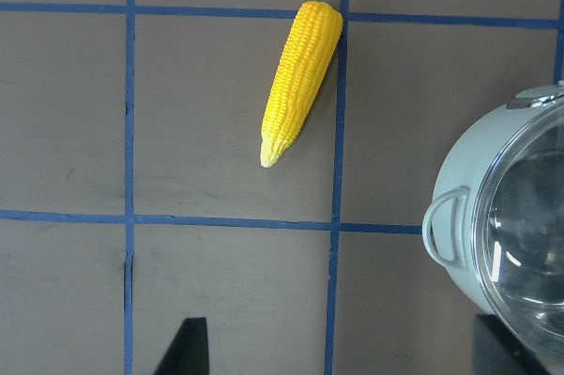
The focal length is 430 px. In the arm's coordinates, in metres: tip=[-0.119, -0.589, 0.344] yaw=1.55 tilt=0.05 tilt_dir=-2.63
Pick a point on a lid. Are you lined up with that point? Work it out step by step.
Lid: pixel (537, 217)
Going straight down, the gripper lands at: (321, 200)
Offset right in the image: about 0.215 m
Offset up in the image: about -0.012 m
Image right, in the arm's axes = (cos(yaw), sin(yaw)) = (cos(1.55), sin(1.55)) = (0.021, 1.000)
Image up, in the arm's axes = (-sin(yaw), cos(yaw)) = (-1.000, 0.021)
Move = offset right * image right + offset up * image up = 0.215 * (0.021, 1.000) + (-0.012) * (-1.000, 0.021) = (0.017, 0.215) m
Target = tip + move = (-0.119, -0.589) + (0.017, 0.215) = (-0.102, -0.374) m
Distance to move = sqrt(0.017^2 + 0.215^2) = 0.216 m
Lined up (within 0.02 m)? 0.216 >= 0.02, so no
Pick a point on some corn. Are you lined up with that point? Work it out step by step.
Corn: pixel (312, 42)
Going straight down, the gripper lands at: (321, 200)
Offset right in the image: about -0.007 m
Offset up in the image: about 0.168 m
Image right, in the arm's axes = (cos(yaw), sin(yaw)) = (cos(1.55), sin(1.55)) = (0.021, 1.000)
Image up, in the arm's axes = (-sin(yaw), cos(yaw)) = (-1.000, 0.021)
Move = offset right * image right + offset up * image up = -0.007 * (0.021, 1.000) + 0.168 * (-1.000, 0.021) = (-0.168, -0.003) m
Target = tip + move = (-0.119, -0.589) + (-0.168, -0.003) = (-0.287, -0.592) m
Distance to move = sqrt((-0.168)^2 + (-0.003)^2) = 0.168 m
Lined up (within 0.02 m)? 0.168 >= 0.02, so no
